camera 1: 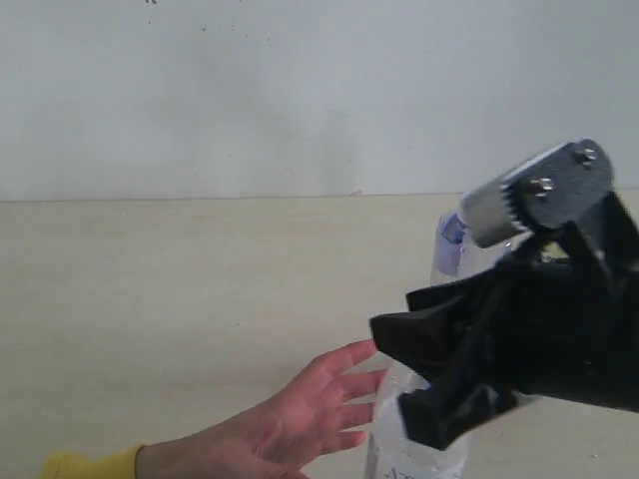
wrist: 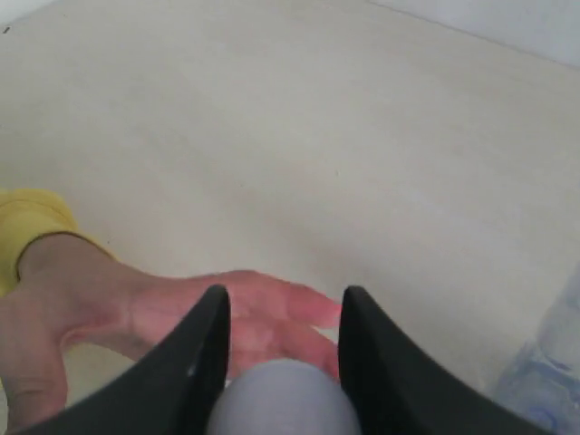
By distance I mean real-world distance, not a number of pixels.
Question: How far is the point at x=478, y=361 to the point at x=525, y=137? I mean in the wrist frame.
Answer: 25.0 cm

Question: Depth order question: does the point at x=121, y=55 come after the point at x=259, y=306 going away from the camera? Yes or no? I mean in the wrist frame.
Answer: Yes

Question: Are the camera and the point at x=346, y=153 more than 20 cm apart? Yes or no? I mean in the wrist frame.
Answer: Yes

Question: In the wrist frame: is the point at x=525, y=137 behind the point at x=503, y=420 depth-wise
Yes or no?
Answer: Yes

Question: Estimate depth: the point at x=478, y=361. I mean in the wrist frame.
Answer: 30.8 cm

